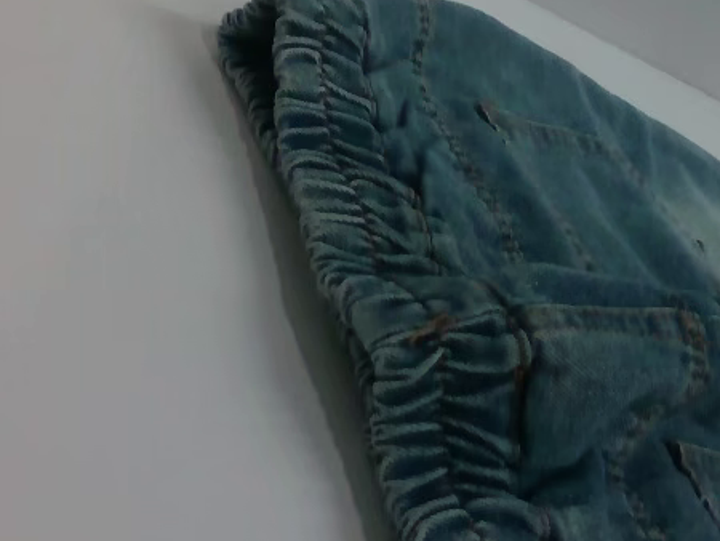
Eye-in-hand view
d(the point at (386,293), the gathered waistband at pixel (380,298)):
0.4 cm.
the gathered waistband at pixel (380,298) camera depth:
26.8 cm.
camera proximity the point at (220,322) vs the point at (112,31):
The point at (220,322).
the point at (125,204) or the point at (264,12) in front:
The point at (125,204).
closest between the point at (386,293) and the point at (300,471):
The point at (300,471).
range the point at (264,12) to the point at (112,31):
5.5 cm.
